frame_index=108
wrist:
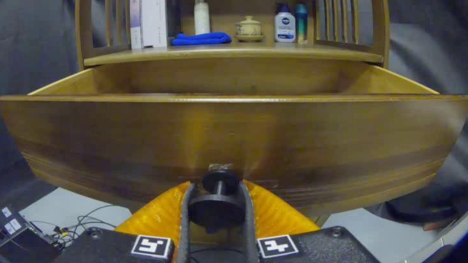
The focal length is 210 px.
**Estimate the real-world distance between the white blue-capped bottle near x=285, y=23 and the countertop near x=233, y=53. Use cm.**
35.9 centimeters.

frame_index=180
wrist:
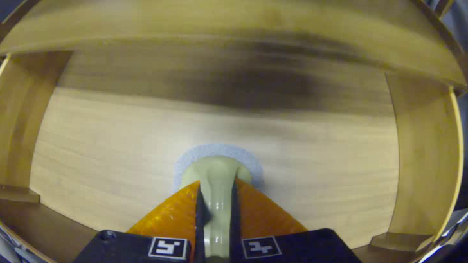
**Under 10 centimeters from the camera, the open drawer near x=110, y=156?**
No.

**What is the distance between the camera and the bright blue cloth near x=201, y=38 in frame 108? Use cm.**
44.7 centimeters.

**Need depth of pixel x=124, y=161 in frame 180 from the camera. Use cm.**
19.2 centimeters.

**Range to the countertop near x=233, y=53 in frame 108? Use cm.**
28.1 centimeters.

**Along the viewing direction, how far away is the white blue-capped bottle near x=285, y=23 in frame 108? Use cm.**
51.3 centimeters.

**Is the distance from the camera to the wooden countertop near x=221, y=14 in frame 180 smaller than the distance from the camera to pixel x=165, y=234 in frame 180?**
No.

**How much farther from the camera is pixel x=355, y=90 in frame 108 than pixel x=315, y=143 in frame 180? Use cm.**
12.8 centimeters.

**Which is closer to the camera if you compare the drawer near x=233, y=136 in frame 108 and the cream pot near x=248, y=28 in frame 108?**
The drawer.

